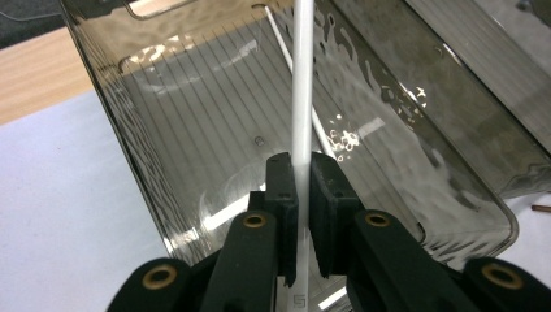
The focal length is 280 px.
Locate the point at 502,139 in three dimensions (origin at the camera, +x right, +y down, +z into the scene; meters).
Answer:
(0.137, -0.010, 0.169)

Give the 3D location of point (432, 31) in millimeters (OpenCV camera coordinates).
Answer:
(99, -79, 177)

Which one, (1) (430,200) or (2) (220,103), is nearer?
(1) (430,200)

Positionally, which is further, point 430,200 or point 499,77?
point 499,77

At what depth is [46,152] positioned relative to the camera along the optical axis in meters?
0.216

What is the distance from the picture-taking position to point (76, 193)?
20.7 cm

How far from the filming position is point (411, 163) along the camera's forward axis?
0.188 m

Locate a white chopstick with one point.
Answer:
(302, 91)

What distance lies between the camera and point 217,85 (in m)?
0.240

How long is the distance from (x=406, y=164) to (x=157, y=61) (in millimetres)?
218

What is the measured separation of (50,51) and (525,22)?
0.448 meters

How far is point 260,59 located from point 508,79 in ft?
0.748

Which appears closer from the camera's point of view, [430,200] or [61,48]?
[430,200]

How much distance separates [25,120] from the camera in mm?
223

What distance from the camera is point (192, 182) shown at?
0.694 ft

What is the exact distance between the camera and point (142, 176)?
0.473 feet

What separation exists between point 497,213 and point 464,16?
0.754 ft

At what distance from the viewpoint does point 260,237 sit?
0.065 meters
